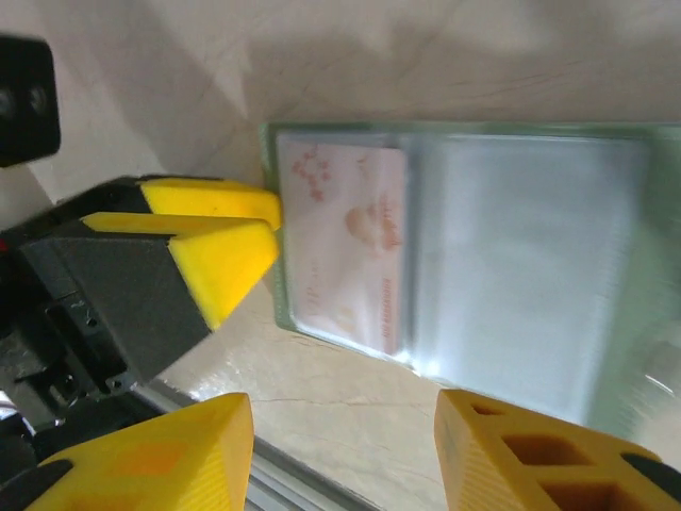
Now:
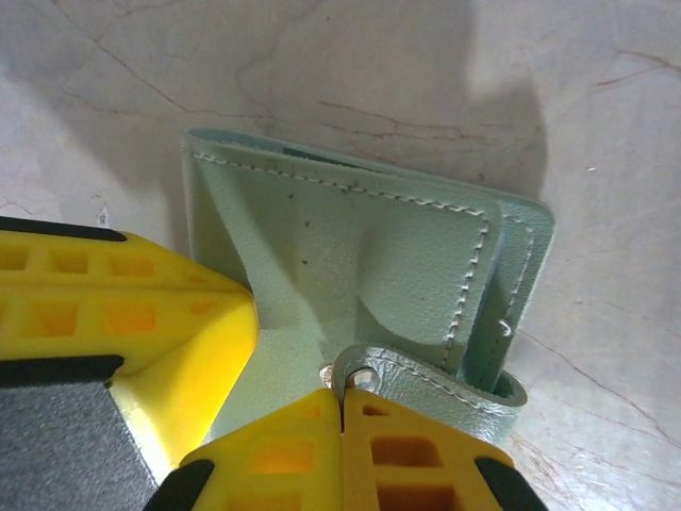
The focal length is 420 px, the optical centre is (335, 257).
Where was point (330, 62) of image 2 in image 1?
[453, 60]
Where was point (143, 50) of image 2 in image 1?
[332, 89]
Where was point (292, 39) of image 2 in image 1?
[427, 54]
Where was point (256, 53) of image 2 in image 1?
[405, 69]
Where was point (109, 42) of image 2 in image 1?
[310, 90]
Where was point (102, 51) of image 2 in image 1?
[306, 97]
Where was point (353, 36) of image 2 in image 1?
[466, 41]
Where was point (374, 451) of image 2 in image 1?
on the gripper
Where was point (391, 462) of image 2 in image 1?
on the gripper
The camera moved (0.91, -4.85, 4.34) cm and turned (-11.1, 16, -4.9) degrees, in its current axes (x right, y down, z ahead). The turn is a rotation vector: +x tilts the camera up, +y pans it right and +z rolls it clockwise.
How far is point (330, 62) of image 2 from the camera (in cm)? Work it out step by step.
In image 1: (453, 60)
Lens distortion: small
With the camera's turn undone = (453, 60) rotated by (11.1, -16, 4.9) degrees = (360, -31)
Disparity in y = -31 - 62 = -93 px
Pixels from centre = -31 - 257 = -288 px
Depth = (focal length * move down - pixels from centre * move ahead) / disparity = (420 * (-4.85) - (-288) * 4.34) / (-93) = (-2037 - (-1249.92)) / (-93) = -787.08 / (-93) = 8.5 cm
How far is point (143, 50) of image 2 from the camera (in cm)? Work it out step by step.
In image 1: (332, 89)
Lens distortion: small
With the camera's turn undone = (332, 89) rotated by (11.1, -16, 4.9) degrees = (225, -29)
Disparity in x = 225 - 143 = 82 px
Pixels from centre = 225 - 335 = -110 px
Depth = (focal length * move right - pixels from centre * move ahead) / disparity = (420 * 0.91 - (-110) * 4.34) / 82 = (382.2 - (-477.4)) / 82 = 859.6 / 82 = 10.5 cm
